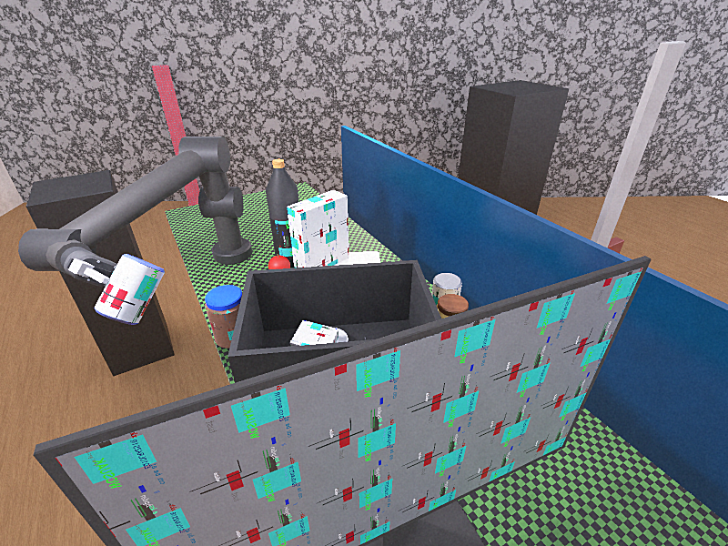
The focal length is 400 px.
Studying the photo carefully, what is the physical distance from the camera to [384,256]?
1.259 meters

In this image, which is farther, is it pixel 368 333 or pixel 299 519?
pixel 368 333

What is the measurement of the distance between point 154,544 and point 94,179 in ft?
6.119

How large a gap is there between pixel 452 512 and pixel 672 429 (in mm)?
558

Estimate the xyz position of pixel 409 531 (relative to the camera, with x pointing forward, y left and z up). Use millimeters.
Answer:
(584, -65, -376)

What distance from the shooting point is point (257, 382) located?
0.984 feet

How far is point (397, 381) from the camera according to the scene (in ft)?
1.206

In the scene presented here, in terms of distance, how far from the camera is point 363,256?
1259mm

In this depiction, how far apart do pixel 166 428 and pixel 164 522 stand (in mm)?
116

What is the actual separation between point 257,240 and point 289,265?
0.828ft

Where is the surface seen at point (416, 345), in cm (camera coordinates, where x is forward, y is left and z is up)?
(35.1, -4.6, -6.3)

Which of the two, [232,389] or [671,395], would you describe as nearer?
[232,389]

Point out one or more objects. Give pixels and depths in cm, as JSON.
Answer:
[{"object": "can", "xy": [129, 290], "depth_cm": 69.3}, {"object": "bottle", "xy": [278, 206], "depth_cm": 109.5}, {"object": "jar", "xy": [223, 312], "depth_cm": 86.4}, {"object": "box", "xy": [319, 230], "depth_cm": 111.5}]

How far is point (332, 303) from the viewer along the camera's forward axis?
0.946 m

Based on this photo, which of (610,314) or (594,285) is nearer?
(594,285)

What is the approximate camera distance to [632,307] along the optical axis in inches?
33.10

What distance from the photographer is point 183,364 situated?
215.5 cm

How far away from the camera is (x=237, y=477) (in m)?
0.346
